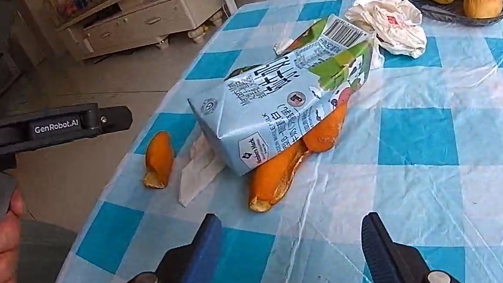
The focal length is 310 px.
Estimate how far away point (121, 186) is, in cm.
24.0
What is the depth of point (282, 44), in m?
0.34
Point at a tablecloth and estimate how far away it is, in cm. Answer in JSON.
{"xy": [465, 130], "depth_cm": 19.1}
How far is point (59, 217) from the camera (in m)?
0.90
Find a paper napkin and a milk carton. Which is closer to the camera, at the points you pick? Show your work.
Paper napkin: at (196, 167), depth ≈ 23.2 cm
Milk carton: at (281, 105), depth ≈ 17.2 cm
Compare the depths: 17.2 < 23.2
Closer to the camera: milk carton
